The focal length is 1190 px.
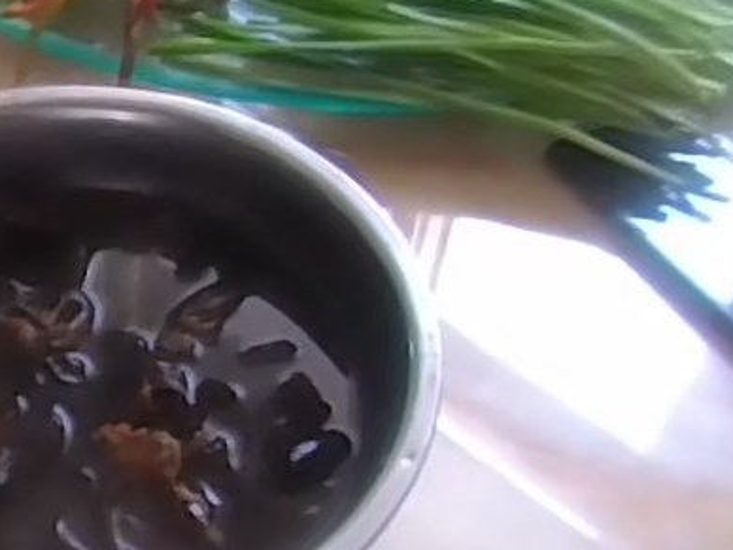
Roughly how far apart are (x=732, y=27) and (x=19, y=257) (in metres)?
0.372

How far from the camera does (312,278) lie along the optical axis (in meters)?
0.533

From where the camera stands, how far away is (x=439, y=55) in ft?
2.045

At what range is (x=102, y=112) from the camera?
0.488 m

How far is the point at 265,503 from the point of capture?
1.387 ft

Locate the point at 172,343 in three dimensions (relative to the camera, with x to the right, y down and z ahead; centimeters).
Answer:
(-7.4, 2.6, 45.9)

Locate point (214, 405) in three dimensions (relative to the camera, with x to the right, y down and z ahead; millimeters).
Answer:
(-56, 48, 441)

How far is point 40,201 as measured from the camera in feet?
1.646

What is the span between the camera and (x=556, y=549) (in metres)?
0.454

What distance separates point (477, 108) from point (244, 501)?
0.284 m

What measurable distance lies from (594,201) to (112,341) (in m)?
0.258

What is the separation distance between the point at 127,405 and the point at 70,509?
0.049 meters

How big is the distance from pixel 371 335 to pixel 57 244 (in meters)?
0.139

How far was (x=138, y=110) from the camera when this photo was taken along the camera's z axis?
0.492 metres

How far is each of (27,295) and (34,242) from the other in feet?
0.091

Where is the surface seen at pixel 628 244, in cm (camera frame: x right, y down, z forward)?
(11.4, -1.2, 59.3)

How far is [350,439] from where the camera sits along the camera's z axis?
17.37 inches

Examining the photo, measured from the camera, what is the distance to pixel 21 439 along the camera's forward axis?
418 mm
